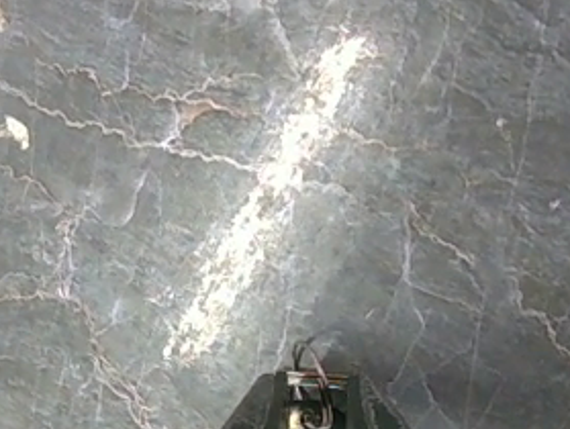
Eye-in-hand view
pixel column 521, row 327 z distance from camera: 13.9 cm.
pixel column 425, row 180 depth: 14.3 cm.
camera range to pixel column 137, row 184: 16.8 cm.
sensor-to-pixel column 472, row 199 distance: 14.0 cm.
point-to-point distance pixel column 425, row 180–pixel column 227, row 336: 5.2 cm.
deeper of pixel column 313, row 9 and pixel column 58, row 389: Pixel column 58, row 389.
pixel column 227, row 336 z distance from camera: 16.3 cm.
